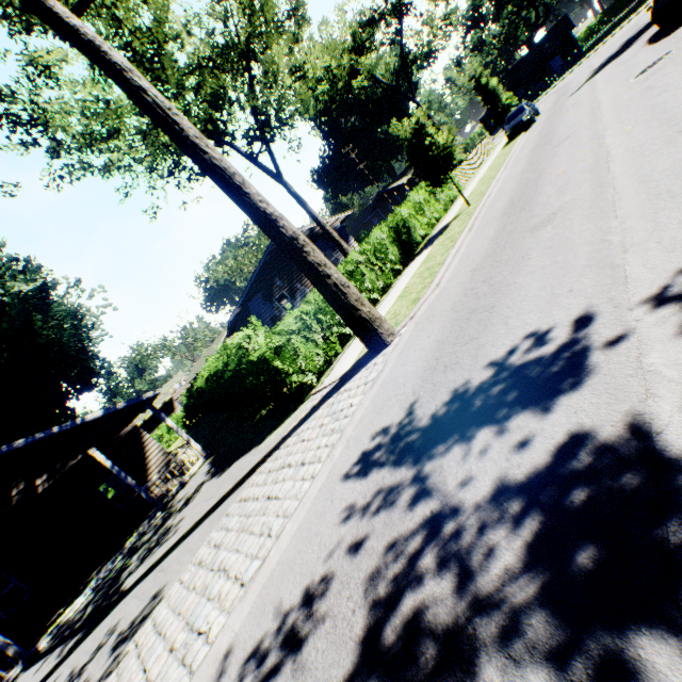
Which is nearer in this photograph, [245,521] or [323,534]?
[323,534]

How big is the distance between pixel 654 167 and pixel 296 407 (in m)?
9.75

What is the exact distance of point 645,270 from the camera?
3.94 metres

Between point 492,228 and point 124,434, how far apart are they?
1945 cm

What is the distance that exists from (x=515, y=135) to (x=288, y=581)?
30.0 m

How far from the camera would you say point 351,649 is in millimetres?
2928

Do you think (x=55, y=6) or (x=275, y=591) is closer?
(x=275, y=591)

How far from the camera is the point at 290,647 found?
3424 millimetres

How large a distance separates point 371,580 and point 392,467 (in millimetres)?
1412

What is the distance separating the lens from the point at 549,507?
2.64 metres

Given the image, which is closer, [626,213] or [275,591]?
[275,591]

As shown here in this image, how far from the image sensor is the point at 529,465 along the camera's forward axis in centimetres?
306

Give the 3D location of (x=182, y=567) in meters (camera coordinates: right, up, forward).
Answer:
(-3.37, -4.83, 7.27)

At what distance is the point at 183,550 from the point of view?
8062 millimetres

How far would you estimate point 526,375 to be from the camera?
158 inches

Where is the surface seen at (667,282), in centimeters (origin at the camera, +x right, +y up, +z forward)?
(339, 60, 354)

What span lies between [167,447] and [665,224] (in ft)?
139

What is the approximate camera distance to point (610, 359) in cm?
332

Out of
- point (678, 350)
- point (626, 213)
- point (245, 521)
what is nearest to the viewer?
point (678, 350)

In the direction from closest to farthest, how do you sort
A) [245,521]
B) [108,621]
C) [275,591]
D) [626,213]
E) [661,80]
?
[275,591]
[626,213]
[245,521]
[108,621]
[661,80]

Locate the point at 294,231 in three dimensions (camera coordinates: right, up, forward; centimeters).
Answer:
(-112, 265, 827)

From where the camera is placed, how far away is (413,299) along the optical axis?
10.1 metres

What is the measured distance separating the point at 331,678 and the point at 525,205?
35.9 ft
